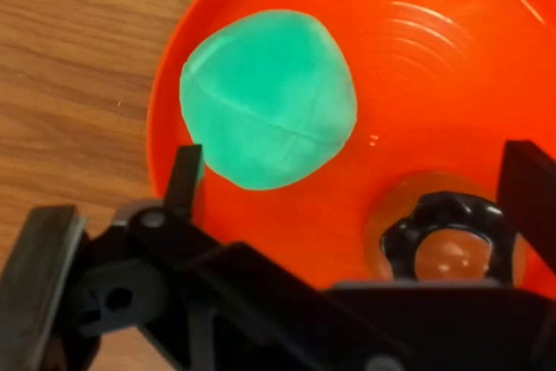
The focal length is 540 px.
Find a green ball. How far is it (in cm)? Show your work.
Location: (267, 96)
Edge pixels: (230, 24), (306, 176)
Size in the image = √((306 - 230)² + (176 - 24)²) = 170 px
Real size ≈ 6.0 cm
Distance = focal length × real size / size in the image = 540 × 6.0 / 170 = 19.1 cm
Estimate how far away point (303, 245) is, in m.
0.238
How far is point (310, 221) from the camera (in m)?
0.237
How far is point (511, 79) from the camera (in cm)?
22.1
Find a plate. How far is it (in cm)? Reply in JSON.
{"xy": [501, 81], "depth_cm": 22.2}
